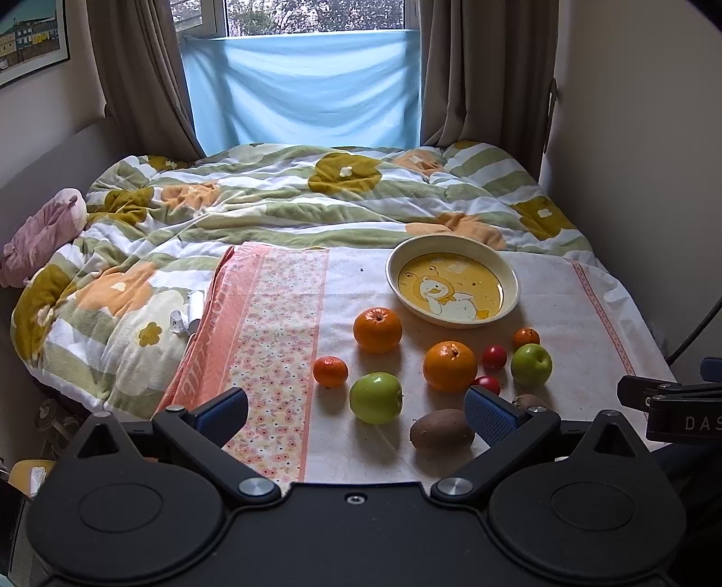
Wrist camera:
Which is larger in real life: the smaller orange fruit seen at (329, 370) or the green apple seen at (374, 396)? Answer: the green apple
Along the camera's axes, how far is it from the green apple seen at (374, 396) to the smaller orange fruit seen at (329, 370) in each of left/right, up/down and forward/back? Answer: left by 5cm, up by 2cm, forward by 4cm
